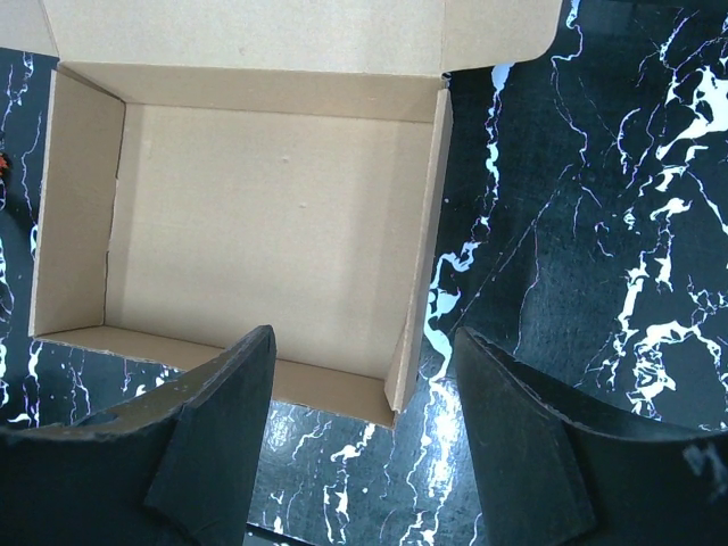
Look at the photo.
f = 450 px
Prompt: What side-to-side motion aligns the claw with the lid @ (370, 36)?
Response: right: 0.3 cm

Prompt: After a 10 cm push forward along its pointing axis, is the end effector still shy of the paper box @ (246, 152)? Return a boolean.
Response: true

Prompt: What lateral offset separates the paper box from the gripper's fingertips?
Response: left: 8.7 cm

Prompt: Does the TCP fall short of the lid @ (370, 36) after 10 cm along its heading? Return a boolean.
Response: true

